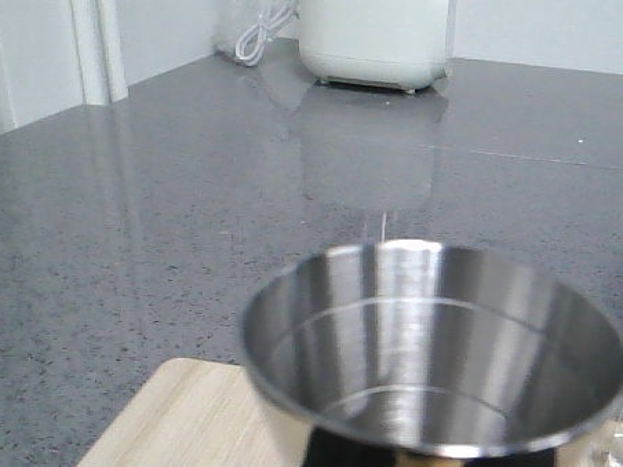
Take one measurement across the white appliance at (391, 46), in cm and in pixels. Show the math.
True size ≈ 20.2 cm
Edge pixels: (299, 46), (448, 46)
Apparent size = 448 - 299 = 149 px
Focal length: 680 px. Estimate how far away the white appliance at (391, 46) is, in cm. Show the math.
Distance from the camera = focal length × true size / apparent size = 680 × 20.2 / 149 = 92.2 cm
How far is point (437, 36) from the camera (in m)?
0.905
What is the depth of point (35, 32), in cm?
67.5
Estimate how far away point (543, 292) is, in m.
0.096
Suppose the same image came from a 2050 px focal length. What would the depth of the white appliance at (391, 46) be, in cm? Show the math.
Distance from the camera = focal length × true size / apparent size = 2050 × 20.2 / 149 = 277.9 cm
